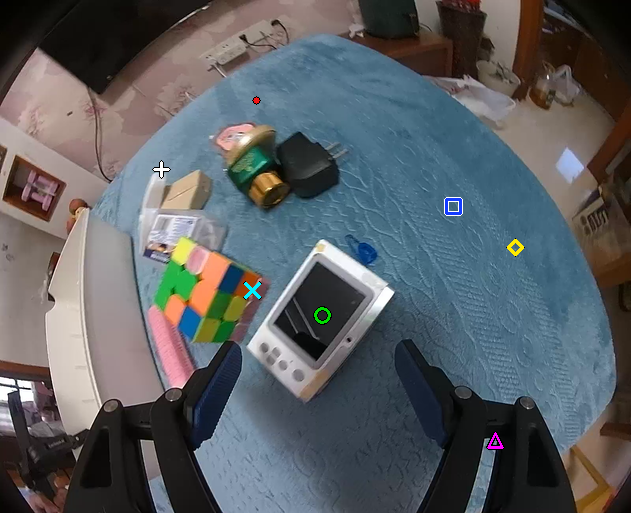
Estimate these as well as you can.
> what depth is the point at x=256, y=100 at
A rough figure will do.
Maybe 0.25 m.
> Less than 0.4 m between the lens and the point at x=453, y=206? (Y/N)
Y
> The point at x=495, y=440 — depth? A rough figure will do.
It's roughly 0.11 m from the lens.
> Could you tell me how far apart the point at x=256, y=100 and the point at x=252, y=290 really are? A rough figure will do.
roughly 0.26 m
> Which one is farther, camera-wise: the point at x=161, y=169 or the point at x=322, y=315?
The farther one is the point at x=161, y=169.
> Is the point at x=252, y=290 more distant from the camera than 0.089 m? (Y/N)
Y
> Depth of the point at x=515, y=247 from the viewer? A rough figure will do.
That's 0.13 m.
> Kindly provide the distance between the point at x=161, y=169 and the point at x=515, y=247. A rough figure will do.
About 0.43 m.
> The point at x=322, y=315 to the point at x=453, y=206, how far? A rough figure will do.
Somewhere around 0.12 m.
